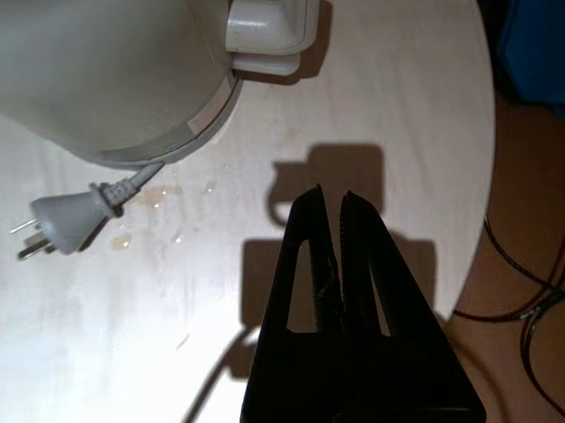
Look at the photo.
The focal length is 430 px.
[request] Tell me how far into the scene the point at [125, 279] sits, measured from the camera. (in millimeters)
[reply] about 267 mm
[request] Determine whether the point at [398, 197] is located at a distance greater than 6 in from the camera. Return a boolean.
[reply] true
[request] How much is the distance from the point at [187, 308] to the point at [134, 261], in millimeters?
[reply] about 44 mm
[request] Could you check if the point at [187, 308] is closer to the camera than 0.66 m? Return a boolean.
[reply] true
